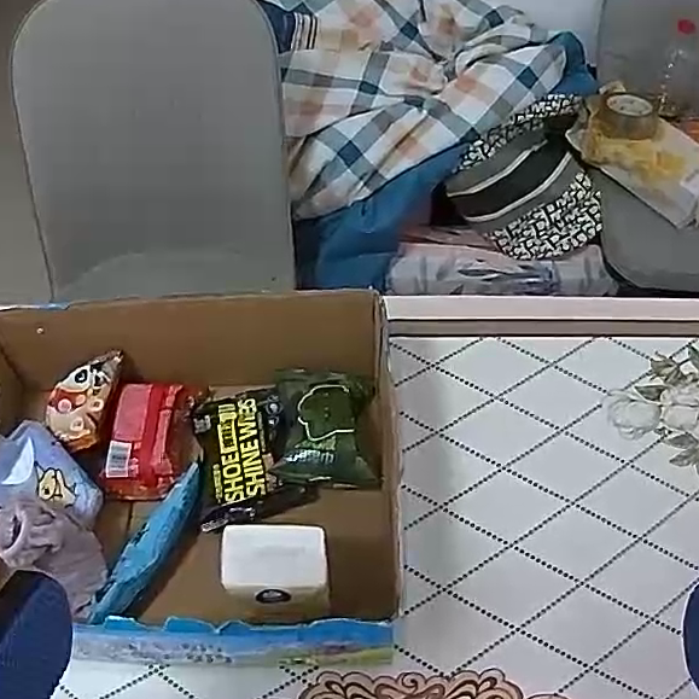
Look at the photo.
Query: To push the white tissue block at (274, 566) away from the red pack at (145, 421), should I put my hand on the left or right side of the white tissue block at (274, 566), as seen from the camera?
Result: left
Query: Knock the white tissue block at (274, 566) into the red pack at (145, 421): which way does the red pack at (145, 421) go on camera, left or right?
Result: left
